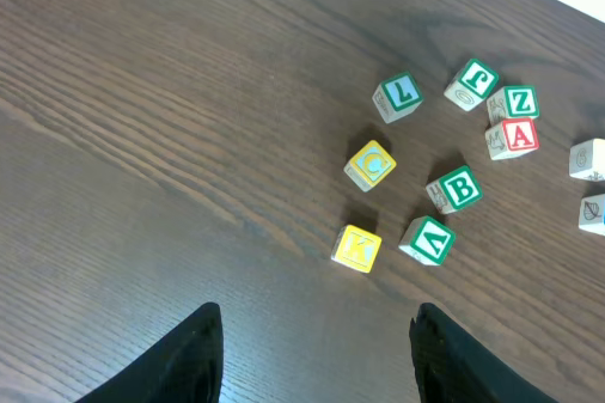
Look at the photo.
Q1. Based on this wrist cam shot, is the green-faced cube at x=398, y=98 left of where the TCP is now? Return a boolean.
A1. false

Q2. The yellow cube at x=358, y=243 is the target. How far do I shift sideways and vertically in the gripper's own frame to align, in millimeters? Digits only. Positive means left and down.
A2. (-34, 103)

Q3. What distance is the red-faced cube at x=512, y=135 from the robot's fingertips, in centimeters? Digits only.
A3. 30.9

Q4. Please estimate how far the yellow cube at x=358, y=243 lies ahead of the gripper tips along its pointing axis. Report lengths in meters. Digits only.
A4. 0.188

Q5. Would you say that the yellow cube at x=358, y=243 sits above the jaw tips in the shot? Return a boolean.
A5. true

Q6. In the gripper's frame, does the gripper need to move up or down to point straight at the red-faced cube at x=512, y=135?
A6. down

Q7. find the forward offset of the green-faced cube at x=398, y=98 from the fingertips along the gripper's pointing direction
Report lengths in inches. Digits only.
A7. 10.4

